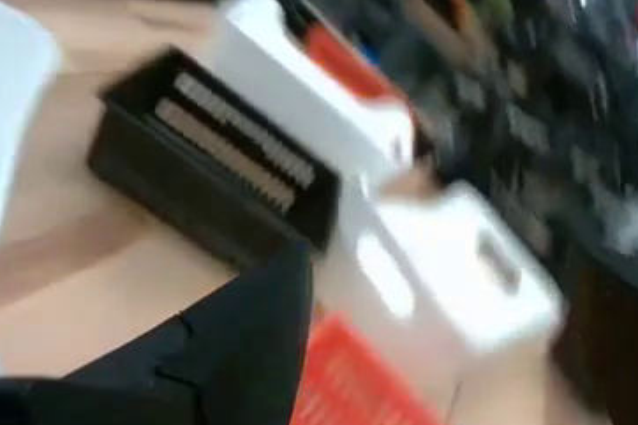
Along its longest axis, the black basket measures 16.4 cm.
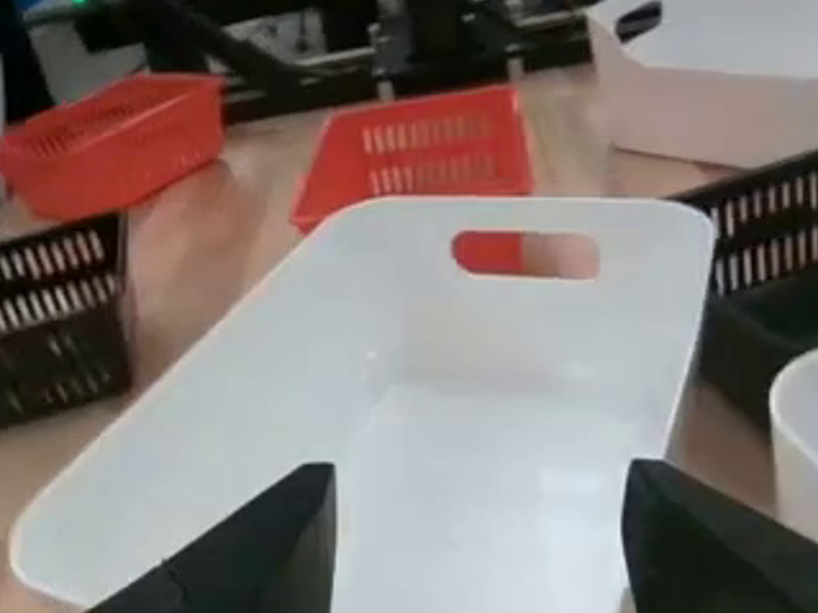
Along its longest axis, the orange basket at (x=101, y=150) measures 15.4 cm.
